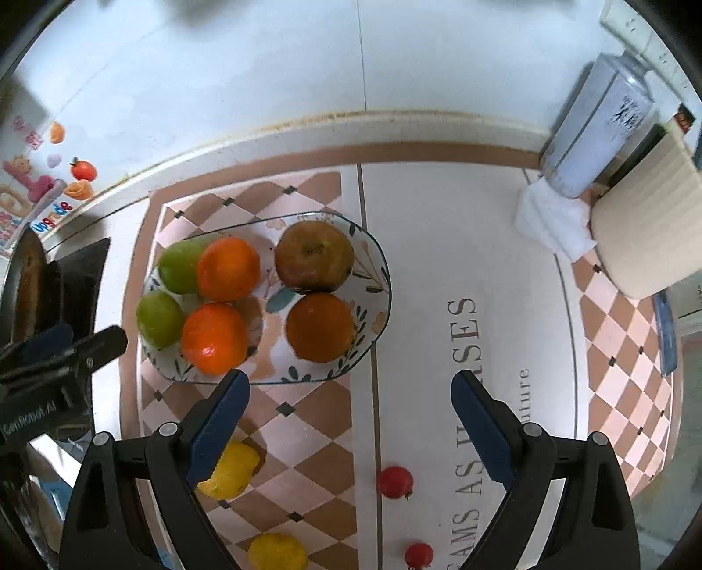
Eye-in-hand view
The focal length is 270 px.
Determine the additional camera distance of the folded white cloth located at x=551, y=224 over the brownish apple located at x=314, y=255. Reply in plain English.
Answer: 0.044m behind.
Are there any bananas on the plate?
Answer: No, there aren't.
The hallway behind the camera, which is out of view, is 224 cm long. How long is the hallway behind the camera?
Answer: The hallway is 224 cm long.
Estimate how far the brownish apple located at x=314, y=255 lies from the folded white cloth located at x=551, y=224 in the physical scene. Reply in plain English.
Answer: roughly 0.274m
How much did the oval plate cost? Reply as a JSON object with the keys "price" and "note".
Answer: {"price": null, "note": "The photo can't show what the plate cost."}
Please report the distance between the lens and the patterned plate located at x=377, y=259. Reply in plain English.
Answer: That's 0.234m.
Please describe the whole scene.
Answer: A table with a checked pattern holds an oval plate of green, orange and brownish fruit, with yellow and small red items lying nearby. Black gripper fingers reach in from the bottom edge. A spray can, a white tissue or cloth and a cream-colored container stand toward the right, in front of a pale wall.
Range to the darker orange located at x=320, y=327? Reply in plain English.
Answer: Roughly 0.189m from the viewpoint.
